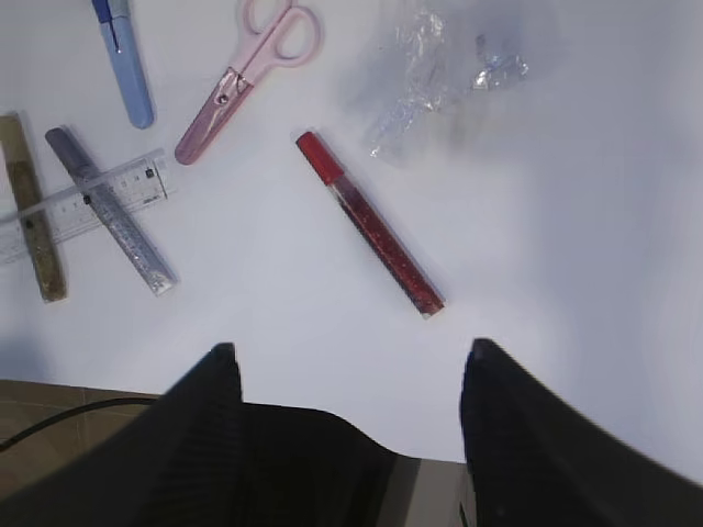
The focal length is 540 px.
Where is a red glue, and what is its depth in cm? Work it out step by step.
Location: (368, 225)
Endpoints: (303, 134), (437, 312)
Size in the image = sqrt((437 - 303)^2 + (312 - 134)^2) = 223 px
Actual size ≈ 13.1 cm
Distance = focal length * actual size / size in the image = 540 * 13.1 / 223 = 31.7 cm
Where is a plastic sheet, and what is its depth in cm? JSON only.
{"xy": [439, 66], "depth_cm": 30.0}
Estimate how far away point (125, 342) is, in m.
0.379
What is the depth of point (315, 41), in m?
0.317
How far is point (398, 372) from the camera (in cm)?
33.4
